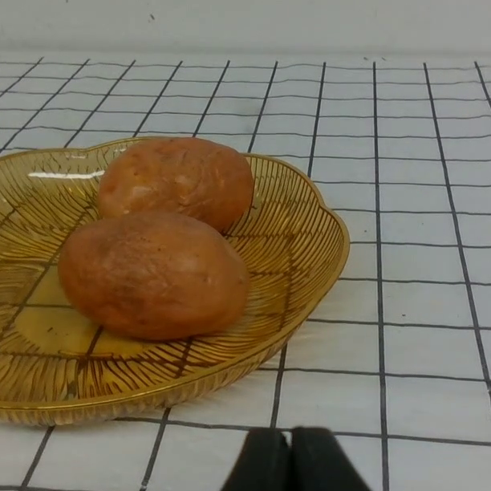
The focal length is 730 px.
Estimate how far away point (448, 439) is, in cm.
30.8
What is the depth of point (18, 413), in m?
0.284
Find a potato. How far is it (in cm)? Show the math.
Pixel: (152, 271)
Edges: (59, 276), (248, 276)
Size in pixels = 248 − 59 = 189 px
True size ≈ 8.9 cm
Distance = focal length × true size ÷ size in pixels = 730 × 8.9 ÷ 189 = 34.4 cm
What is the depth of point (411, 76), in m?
0.688
